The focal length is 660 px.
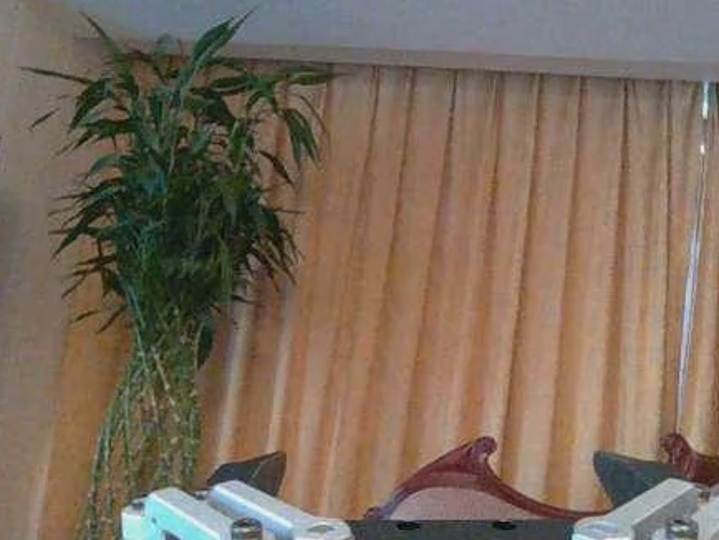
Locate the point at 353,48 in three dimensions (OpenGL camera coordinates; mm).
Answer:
(-18, 873, -2653)

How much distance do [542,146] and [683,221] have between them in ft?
2.041

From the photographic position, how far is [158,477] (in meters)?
2.023

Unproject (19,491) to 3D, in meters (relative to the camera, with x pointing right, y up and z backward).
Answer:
(-1.339, -0.875, -2.608)

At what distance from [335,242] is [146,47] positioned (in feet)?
3.473

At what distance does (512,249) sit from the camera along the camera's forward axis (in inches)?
100.64

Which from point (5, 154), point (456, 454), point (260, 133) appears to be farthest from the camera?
point (260, 133)

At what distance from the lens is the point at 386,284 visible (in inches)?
103.97

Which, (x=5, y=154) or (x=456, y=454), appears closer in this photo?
(x=456, y=454)

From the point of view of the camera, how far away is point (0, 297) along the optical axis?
247.2 cm

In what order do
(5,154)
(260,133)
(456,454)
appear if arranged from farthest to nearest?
(260,133)
(5,154)
(456,454)

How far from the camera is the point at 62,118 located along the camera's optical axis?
8.860ft

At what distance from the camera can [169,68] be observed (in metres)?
2.487

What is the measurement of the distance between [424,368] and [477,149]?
916mm

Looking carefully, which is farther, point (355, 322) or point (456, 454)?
point (355, 322)

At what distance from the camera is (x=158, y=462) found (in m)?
2.100

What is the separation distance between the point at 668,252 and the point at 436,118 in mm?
1073

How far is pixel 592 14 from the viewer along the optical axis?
209.1 centimetres

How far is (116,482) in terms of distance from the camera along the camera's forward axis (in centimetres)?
208.9

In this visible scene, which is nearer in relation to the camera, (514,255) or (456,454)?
(456,454)

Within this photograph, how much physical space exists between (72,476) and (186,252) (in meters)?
1.311

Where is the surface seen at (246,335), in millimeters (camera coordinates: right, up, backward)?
(-461, -271, -2703)

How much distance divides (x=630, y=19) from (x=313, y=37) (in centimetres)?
113.1
